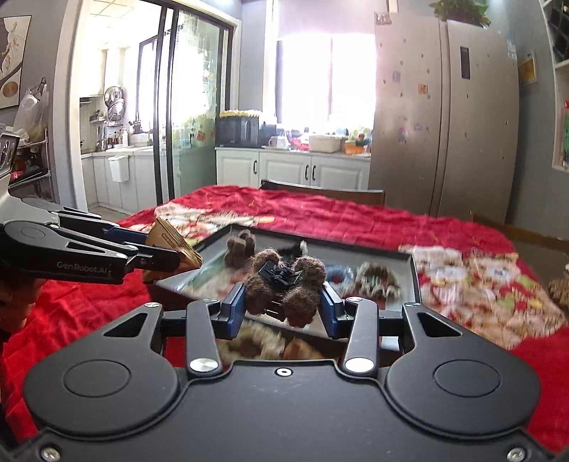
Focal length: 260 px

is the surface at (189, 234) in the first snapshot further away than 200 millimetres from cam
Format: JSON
{"answer": true}
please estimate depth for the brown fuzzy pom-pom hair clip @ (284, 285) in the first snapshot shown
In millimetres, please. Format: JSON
{"answer_mm": 132}
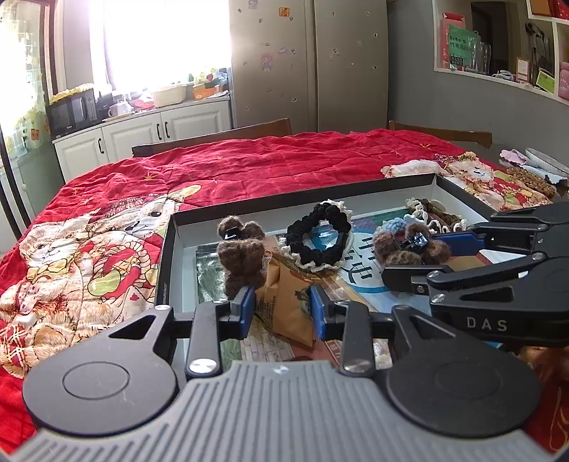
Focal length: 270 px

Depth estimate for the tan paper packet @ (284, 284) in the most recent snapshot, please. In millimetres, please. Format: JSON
{"answer_mm": 150}
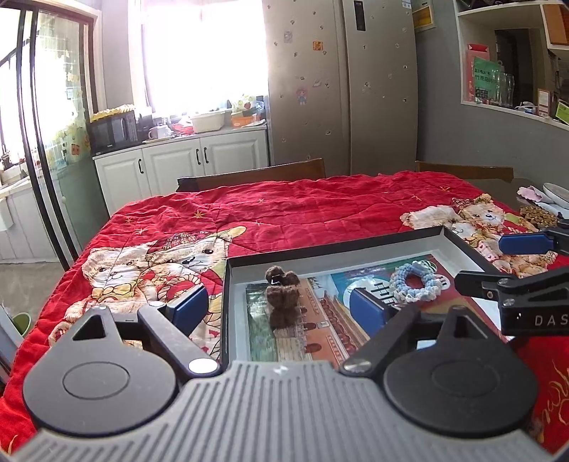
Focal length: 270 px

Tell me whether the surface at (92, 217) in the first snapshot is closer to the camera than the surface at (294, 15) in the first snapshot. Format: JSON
{"answer": true}
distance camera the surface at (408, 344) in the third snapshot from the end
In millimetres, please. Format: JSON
{"answer_mm": 68}
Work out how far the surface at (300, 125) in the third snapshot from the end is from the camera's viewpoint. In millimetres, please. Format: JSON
{"answer_mm": 2299}
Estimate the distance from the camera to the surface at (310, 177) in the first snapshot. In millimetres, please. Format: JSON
{"answer_mm": 1974}
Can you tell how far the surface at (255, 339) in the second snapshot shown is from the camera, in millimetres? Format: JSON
{"answer_mm": 157}
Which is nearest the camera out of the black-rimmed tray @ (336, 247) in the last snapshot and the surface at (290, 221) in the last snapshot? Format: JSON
{"answer": "black-rimmed tray @ (336, 247) in the last snapshot"}
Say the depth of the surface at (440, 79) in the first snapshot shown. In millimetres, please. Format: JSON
{"answer_mm": 1107}
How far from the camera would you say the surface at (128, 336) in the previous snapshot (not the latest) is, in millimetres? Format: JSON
{"answer_mm": 75}
